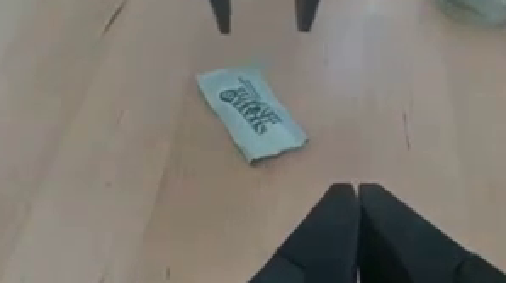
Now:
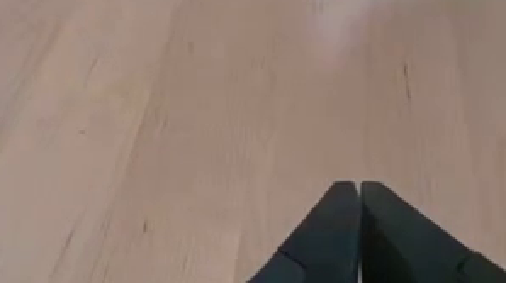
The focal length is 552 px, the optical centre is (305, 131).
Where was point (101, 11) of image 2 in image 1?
[123, 69]
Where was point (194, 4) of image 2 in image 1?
[208, 60]
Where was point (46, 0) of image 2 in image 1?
[74, 61]
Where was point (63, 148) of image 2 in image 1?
[93, 199]
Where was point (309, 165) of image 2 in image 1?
hidden
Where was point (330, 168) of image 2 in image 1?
hidden
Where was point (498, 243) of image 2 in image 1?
hidden
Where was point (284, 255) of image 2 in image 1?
on the gripper
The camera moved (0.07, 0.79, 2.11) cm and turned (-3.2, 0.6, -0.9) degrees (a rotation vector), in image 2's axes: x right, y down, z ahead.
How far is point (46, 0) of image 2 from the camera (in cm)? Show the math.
In image 1: (74, 61)
Lens distortion: small
With the camera's turn undone = (74, 61) rotated by (3.2, -0.6, 0.9) degrees = (66, 25)
Parallax in y = 25 - 0 = 25 px
Pixels from centre = 25 - 131 = -106 px
Depth = (focal length * move down - pixels from centre * move ahead) / parallax = (552 * 0.79 - (-106) * 2.11) / 25 = (436.08 - (-223.66)) / 25 = 659.74 / 25 = 26.4 cm
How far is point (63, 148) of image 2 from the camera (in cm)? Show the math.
In image 1: (93, 199)
Lens distortion: small
With the camera's turn undone = (93, 199) rotated by (3.2, -0.6, 0.9) degrees = (87, 165)
Parallax in x = 87 - 63 = 24 px
Pixels from centre = 87 - 305 = -218 px
Depth = (focal length * move right - pixels from centre * move ahead) / parallax = (552 * 0.07 - (-218) * 2.11) / 24 = (38.64 - (-459.98)) / 24 = 498.62 / 24 = 20.8 cm
